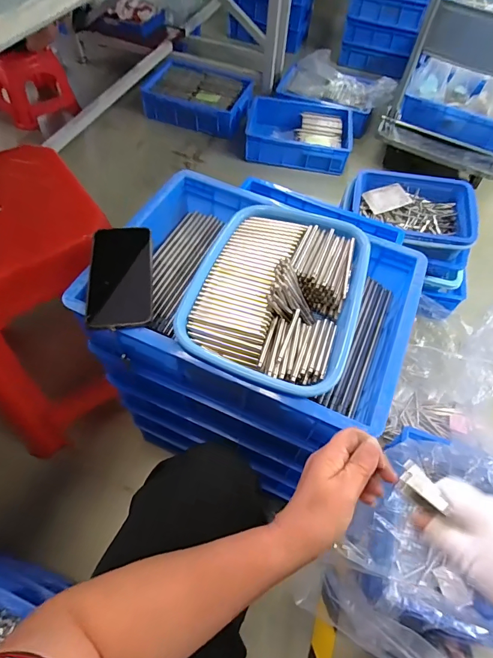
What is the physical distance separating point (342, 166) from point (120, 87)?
3.170ft

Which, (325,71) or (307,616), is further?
(325,71)

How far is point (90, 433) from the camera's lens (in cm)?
82.1

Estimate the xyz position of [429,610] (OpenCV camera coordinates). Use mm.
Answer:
(310, 477, 618)

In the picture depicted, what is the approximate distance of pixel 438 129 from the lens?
4.580ft

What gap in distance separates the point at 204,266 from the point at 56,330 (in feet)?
1.622

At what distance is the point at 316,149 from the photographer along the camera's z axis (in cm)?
147.4

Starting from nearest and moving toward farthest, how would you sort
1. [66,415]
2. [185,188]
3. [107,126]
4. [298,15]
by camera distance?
[185,188]
[66,415]
[107,126]
[298,15]

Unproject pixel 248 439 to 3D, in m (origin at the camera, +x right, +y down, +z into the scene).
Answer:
(0.003, 0.172, 0.582)

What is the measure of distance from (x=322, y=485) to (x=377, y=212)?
0.876m

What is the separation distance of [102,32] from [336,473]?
2198mm

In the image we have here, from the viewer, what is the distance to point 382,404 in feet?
1.362

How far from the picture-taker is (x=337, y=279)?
52.4 cm

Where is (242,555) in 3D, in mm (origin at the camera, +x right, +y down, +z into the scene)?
(-3, 190, 310)

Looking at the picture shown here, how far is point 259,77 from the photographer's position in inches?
64.74

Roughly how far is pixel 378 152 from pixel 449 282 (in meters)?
0.840

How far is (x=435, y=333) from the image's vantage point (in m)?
1.056

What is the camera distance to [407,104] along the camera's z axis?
138.6cm

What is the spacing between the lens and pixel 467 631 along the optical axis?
60.6 cm

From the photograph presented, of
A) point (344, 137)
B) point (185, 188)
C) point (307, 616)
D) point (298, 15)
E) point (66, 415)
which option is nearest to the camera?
point (185, 188)

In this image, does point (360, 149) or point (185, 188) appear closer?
point (185, 188)

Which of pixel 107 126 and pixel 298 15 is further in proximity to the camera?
pixel 298 15

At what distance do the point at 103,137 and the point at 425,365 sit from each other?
155.5 centimetres
